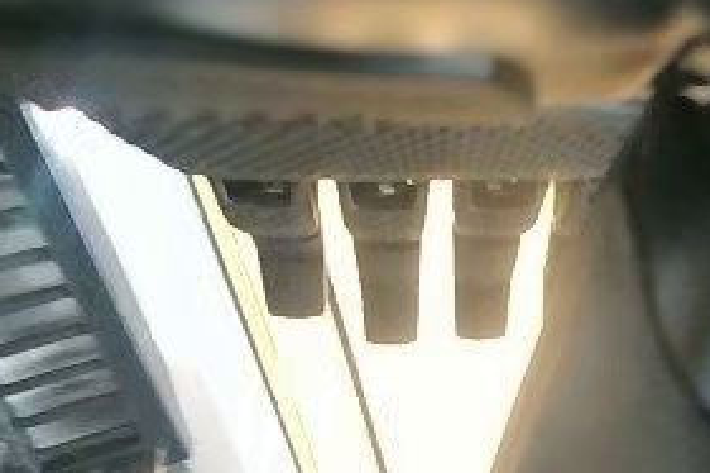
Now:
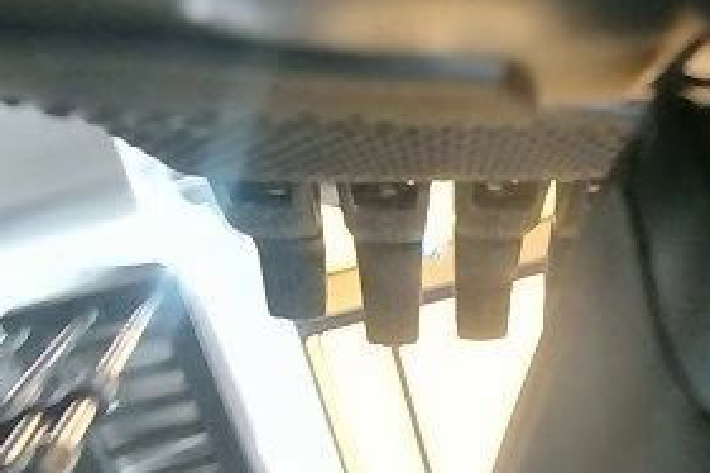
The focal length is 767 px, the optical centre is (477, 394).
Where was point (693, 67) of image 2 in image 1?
on the gripper
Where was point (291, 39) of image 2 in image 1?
on the gripper
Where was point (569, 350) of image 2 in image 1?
on the gripper
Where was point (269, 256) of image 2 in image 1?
on the gripper
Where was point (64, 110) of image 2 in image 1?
on the gripper
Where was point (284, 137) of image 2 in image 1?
on the gripper
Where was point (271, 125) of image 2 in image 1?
on the gripper
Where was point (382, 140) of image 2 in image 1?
on the gripper
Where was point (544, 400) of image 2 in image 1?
on the gripper
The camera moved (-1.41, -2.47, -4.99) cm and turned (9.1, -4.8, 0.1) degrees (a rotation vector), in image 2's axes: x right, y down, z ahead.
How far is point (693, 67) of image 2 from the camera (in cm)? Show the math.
Match in image 1: it moves with the camera, so can't triangulate
Depth by eye ≈ 5.5 cm
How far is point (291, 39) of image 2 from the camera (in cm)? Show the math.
Match in image 1: it moves with the camera, so can't triangulate
Depth by eye ≈ 5.3 cm
